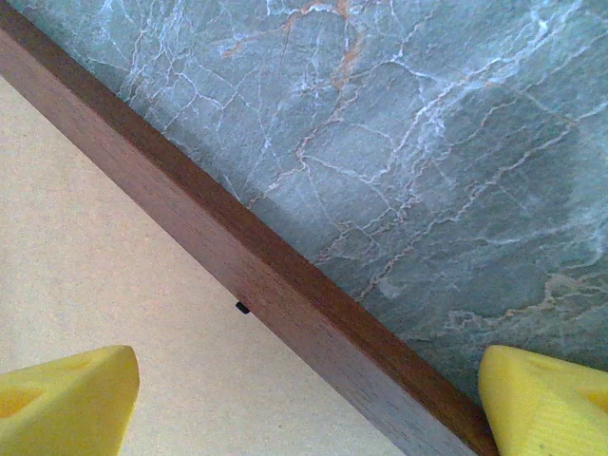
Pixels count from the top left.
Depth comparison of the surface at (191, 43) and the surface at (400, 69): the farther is the surface at (191, 43).
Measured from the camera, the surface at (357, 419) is 11.2 cm away.
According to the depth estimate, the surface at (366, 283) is 10.2 cm from the camera.
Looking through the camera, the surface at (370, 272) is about 10.1 cm away.
